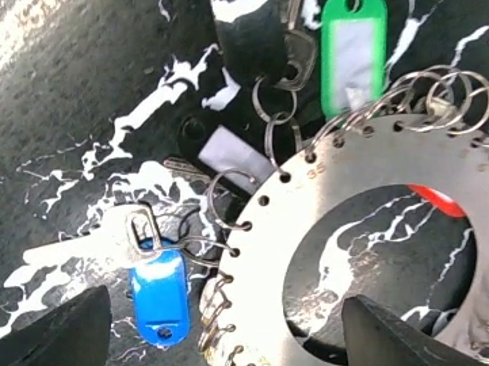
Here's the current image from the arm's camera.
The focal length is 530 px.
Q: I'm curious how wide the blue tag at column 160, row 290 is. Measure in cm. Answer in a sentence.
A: Edge to edge, the blue tag at column 160, row 290 spans 2 cm.
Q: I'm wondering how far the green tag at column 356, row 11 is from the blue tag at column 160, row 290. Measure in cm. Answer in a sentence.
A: Measured point to point, the blue tag at column 160, row 290 and the green tag at column 356, row 11 are 13 cm apart.
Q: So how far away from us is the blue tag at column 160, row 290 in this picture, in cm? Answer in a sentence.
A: From the viewpoint of this photo, the blue tag at column 160, row 290 is 21 cm away.
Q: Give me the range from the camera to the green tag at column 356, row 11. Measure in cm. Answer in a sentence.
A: The camera sees the green tag at column 356, row 11 at a depth of 18 cm.
